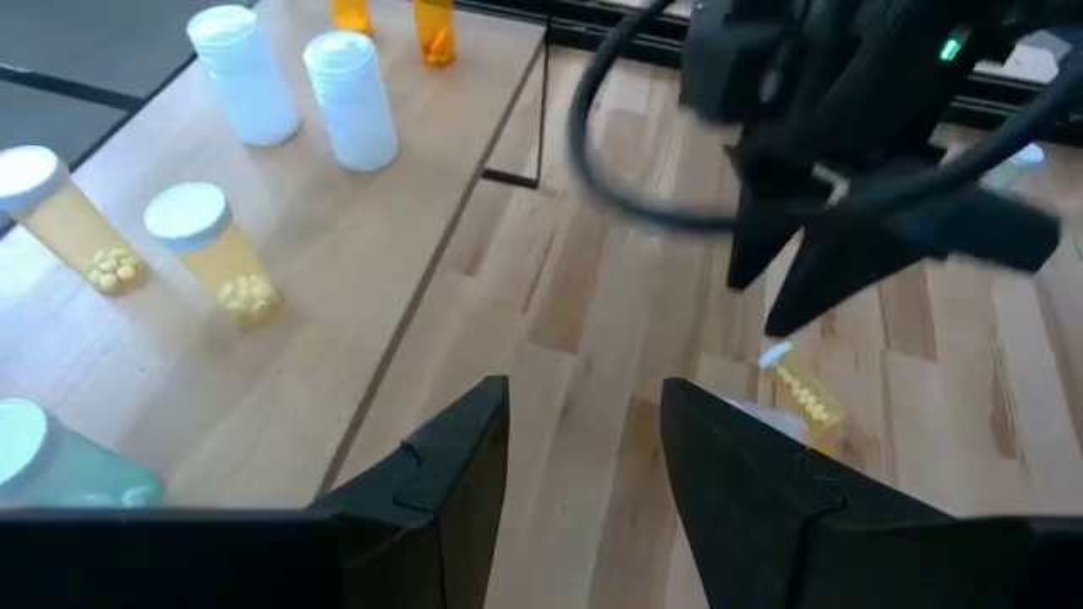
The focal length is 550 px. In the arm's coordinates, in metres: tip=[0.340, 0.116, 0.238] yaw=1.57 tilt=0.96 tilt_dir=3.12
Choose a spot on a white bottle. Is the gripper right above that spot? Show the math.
White bottle: at (227, 36)
Going straight down, the gripper lands at: (551, 593)
Gap right in the picture ≈ -0.157 m
Gap up in the picture ≈ 0.203 m
Picture right, in the arm's axes = (cos(yaw), sin(yaw)) = (cos(1.57), sin(1.57)) = (0.001, 1.000)
Picture up, in the arm's axes = (-sin(yaw), cos(yaw)) = (-1.000, 0.001)
Move = gap right × picture right + gap up × picture up = -0.157 × (0.001, 1.000) + 0.203 × (-1.000, 0.001) = (-0.203, -0.157) m
New position = tip + move = (0.340, 0.116) + (-0.203, -0.157) = (0.137, -0.041) m
Length of the move = √((-0.203)² + (-0.157)²) = 0.257 m
Lined up (within 0.02 m)? 0.257 ≥ 0.02, so no
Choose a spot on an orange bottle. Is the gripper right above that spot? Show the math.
Orange bottle: at (442, 51)
Going straight down, the gripper lands at: (551, 593)
Gap right in the picture ≈ -0.071 m
Gap up in the picture ≈ 0.278 m
Picture right, in the arm's axes = (cos(yaw), sin(yaw)) = (cos(1.57), sin(1.57)) = (0.001, 1.000)
Picture up, in the arm's axes = (-sin(yaw), cos(yaw)) = (-1.000, 0.001)
Move = gap right × picture right + gap up × picture up = -0.071 × (0.001, 1.000) + 0.278 × (-1.000, 0.001) = (-0.278, -0.071) m
New position = tip + move = (0.340, 0.116) + (-0.278, -0.071) = (0.062, 0.045) m
Length of the move = √((-0.278)² + (-0.071)²) = 0.287 m
Lined up (within 0.02 m)? 0.287 ≥ 0.02, so no
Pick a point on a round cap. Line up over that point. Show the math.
Round cap: at (190, 217)
Going straight down, the gripper lands at: (551, 593)
Gap right in the picture ≈ -0.132 m
Gap up in the picture ≈ 0.087 m
Picture right, in the arm's axes = (cos(yaw), sin(yaw)) = (cos(1.57), sin(1.57)) = (0.001, 1.000)
Picture up, in the arm's axes = (-sin(yaw), cos(yaw)) = (-1.000, 0.001)
Move = gap right × picture right + gap up × picture up = -0.132 × (0.001, 1.000) + 0.087 × (-1.000, 0.001) = (-0.087, -0.132) m
New position = tip + move = (0.340, 0.116) + (-0.087, -0.132) = (0.253, -0.016) m
Length of the move = √((-0.087)² + (-0.132)²) = 0.158 m
Lined up already (within 0.02 m)? 0.158 ≥ 0.02, so no
